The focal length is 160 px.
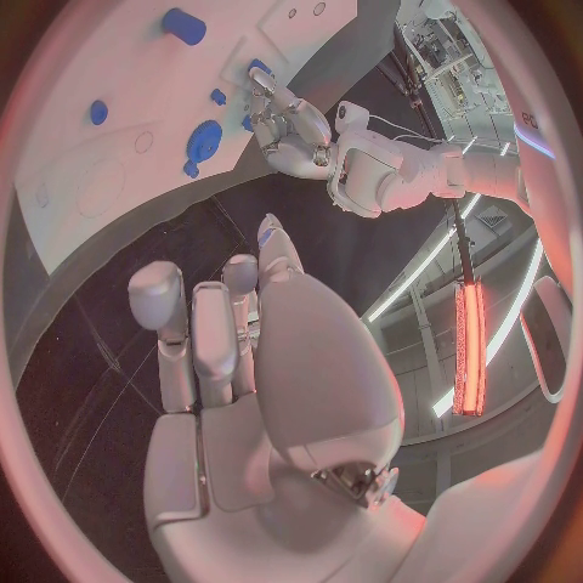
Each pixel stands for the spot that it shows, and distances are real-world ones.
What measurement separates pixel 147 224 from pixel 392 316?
11.263ft

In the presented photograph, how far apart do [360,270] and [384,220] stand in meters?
0.355

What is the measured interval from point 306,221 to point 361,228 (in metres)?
0.397

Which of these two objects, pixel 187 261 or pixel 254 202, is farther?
pixel 254 202

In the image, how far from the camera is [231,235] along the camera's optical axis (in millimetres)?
1048

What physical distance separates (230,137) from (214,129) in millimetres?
78

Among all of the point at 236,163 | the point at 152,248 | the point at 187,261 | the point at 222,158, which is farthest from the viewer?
the point at 187,261

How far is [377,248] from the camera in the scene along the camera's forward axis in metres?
1.102

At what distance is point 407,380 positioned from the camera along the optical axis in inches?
83.84

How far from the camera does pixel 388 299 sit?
80.53 inches

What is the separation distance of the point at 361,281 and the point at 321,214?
524mm

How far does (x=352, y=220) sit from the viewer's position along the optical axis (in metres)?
1.047

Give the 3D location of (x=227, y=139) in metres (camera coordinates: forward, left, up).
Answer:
(0.243, 0.109, 0.227)

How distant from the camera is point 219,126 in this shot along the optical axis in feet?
0.608

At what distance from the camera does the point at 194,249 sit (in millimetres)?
812

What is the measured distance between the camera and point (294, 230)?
111.4 cm

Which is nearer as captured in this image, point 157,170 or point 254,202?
point 157,170

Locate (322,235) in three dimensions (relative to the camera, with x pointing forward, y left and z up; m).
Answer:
(1.108, -0.256, 0.317)

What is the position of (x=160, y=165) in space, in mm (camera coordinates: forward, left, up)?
(157, 170, 136)

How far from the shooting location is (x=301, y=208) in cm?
105.3

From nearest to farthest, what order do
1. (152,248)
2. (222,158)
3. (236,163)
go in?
(222,158), (236,163), (152,248)

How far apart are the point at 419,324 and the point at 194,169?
9.314 ft

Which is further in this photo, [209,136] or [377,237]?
[377,237]
